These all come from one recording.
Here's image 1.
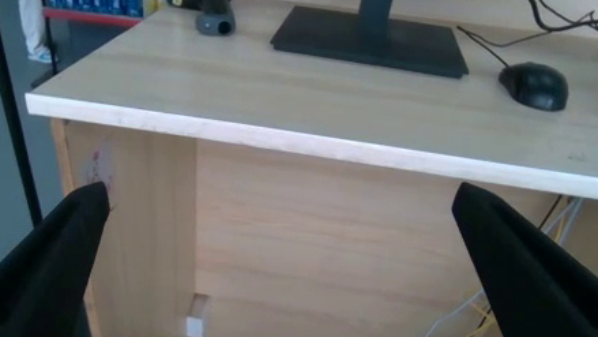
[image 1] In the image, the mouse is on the right.
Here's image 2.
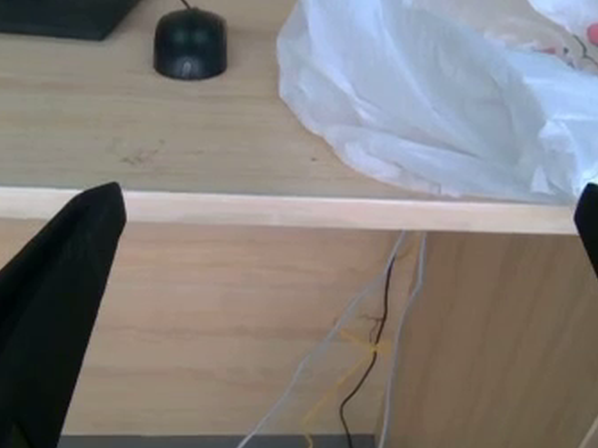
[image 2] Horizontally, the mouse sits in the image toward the left.
